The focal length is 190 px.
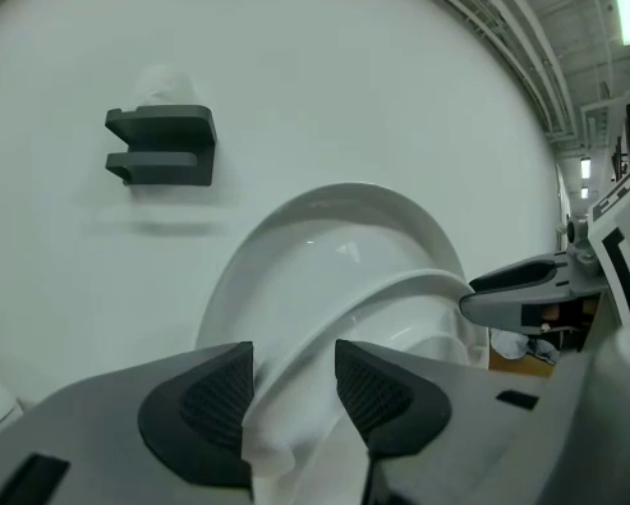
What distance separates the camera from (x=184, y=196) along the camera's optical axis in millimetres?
281

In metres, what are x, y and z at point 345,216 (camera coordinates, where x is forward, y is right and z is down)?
(0.202, 0.033, -0.038)

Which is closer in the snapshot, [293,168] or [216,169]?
[216,169]

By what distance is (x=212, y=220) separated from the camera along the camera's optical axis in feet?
0.992

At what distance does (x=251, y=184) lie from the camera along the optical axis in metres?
0.320

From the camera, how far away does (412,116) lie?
44.8 cm

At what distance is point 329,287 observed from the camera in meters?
0.193

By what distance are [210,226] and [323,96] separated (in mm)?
366

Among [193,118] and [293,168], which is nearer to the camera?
[193,118]

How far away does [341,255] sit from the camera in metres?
0.202

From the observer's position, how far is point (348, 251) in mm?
205

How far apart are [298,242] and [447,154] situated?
0.620 m

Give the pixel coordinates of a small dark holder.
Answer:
(162, 147)

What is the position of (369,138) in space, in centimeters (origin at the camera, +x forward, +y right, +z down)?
(40.0, 13.0, -26.0)

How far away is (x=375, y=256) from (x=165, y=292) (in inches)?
13.56

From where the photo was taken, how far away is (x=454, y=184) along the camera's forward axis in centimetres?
52.4

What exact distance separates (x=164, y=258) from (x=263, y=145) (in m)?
0.275

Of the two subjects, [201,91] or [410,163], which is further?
[410,163]
